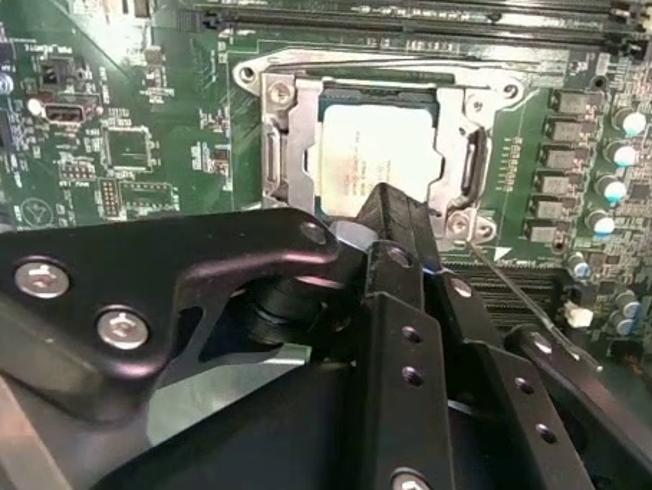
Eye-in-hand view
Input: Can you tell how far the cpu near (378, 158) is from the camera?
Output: 20.9cm
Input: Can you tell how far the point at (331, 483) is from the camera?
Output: 6.8cm
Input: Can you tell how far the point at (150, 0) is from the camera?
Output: 19.5cm
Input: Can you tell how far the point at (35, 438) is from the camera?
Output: 6.6cm
